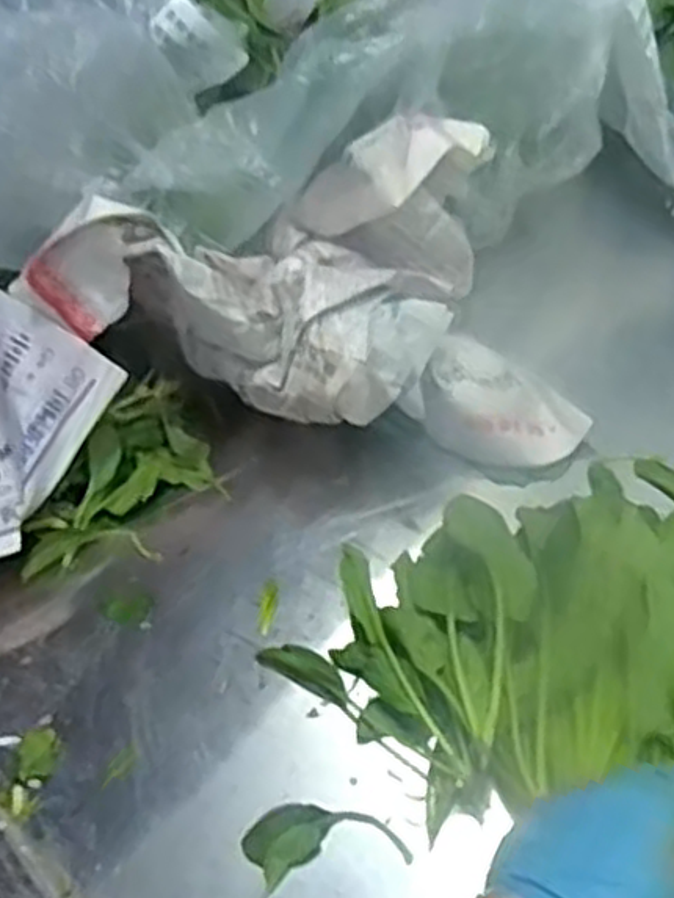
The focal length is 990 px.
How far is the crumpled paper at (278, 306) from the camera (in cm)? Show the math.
Edge pixels: (16, 282), (485, 157)
Physical size ≈ 32.4 cm
Apparent size = √((485 - 16)² + (282 - 157)²) = 485 px
Depth = focal length × physical size / apparent size = 990 × 32.4 / 485 = 66.1 cm
